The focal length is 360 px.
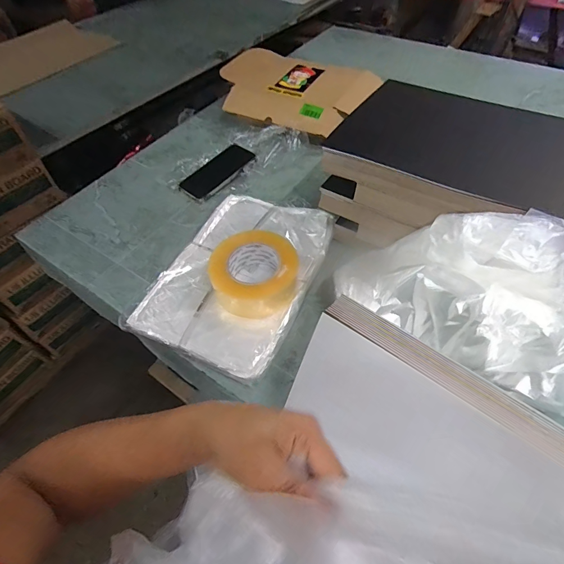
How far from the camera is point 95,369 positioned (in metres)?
1.616

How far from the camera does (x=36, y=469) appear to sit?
31.1cm

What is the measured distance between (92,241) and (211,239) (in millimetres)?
258

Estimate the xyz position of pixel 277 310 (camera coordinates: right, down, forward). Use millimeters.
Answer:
(-6, 43, 547)

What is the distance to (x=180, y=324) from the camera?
0.543 m

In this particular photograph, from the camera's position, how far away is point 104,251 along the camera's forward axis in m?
0.697

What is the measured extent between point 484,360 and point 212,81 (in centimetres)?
176.3

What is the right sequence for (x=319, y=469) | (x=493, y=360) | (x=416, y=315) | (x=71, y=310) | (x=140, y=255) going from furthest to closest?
(x=71, y=310) > (x=140, y=255) > (x=416, y=315) > (x=493, y=360) > (x=319, y=469)

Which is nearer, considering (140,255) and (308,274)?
(308,274)

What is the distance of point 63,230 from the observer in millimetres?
752

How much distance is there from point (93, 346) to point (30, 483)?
56.61 inches

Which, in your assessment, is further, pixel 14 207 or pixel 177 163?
pixel 14 207

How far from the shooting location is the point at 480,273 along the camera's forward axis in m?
0.440

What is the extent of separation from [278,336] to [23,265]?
43.54 inches

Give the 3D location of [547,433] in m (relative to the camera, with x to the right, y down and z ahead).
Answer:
(0.202, 0.115, 0.274)

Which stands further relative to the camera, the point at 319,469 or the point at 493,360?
the point at 493,360

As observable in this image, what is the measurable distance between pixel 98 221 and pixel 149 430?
22.89 inches

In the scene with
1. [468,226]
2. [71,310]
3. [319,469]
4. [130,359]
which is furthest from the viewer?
[130,359]

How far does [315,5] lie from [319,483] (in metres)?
2.333

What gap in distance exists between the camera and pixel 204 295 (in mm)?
567

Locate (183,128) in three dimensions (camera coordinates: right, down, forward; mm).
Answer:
(-255, -398, 937)

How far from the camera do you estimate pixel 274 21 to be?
1.848 meters

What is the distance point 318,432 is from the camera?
0.759 ft
